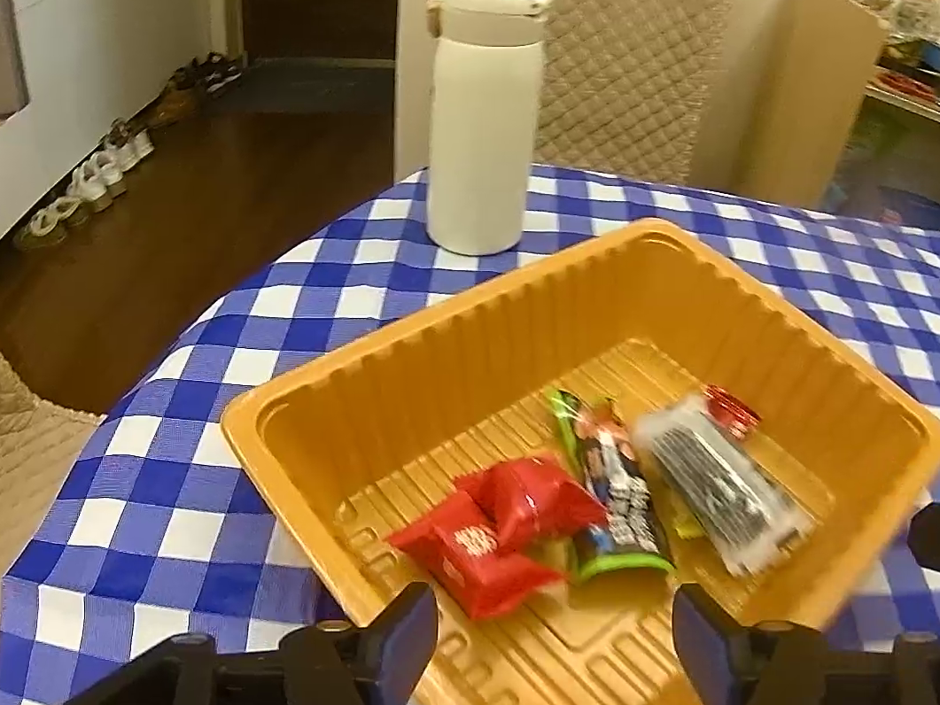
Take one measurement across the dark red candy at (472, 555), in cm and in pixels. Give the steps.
Physical size: about 5.3 cm
Edges: (427, 514), (522, 601)
Apparent size = sqrt((522 - 427)^2 + (601 - 514)^2) = 129 px
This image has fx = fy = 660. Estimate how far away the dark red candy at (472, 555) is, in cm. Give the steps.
Distance = focal length * physical size / apparent size = 660 * 5.3 / 129 = 27.1 cm
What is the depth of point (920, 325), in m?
0.468
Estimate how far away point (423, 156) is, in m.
1.338
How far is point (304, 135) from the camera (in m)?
2.051
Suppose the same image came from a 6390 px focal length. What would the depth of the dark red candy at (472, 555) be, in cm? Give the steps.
Distance = focal length * physical size / apparent size = 6390 * 5.3 / 129 = 262.5 cm
